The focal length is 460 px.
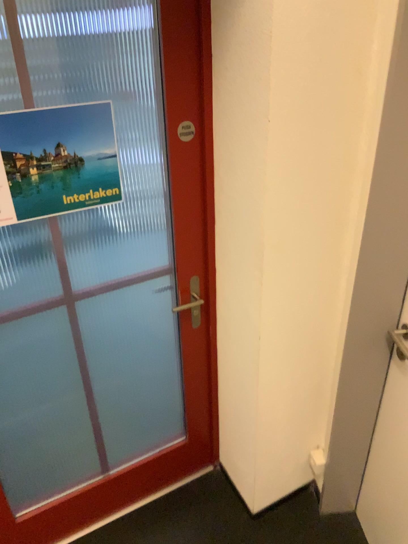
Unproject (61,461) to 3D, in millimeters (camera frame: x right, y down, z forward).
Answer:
(-707, 975, 2279)

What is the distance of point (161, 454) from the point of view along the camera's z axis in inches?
78.2

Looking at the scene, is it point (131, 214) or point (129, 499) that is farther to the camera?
point (131, 214)

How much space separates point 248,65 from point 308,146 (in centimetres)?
26

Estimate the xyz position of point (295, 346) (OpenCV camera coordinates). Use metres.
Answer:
(0.32, 0.28, 1.60)

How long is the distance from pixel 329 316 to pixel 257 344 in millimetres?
288

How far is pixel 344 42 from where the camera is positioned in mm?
1152

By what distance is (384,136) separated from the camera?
1.17 meters

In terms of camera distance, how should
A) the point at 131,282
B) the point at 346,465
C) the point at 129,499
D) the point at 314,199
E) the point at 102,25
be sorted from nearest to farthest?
the point at 102,25 < the point at 314,199 < the point at 131,282 < the point at 346,465 < the point at 129,499

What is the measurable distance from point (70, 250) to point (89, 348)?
122cm

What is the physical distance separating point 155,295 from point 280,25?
979 millimetres

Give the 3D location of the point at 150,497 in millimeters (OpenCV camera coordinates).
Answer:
(-236, 1044, 2059)

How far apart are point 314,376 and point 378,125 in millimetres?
958

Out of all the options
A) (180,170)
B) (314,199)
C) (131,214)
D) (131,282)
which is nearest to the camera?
(314,199)

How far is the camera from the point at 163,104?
1.34m

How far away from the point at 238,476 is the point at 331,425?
0.52 meters

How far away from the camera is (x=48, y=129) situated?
4.01 ft

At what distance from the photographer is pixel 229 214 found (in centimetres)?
144

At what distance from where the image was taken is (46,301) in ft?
5.02

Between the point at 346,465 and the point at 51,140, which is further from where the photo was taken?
the point at 346,465

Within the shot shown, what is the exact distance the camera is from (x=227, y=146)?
4.45ft

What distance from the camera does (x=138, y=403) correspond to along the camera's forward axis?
5.99ft

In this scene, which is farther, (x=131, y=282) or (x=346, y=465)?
(x=346, y=465)
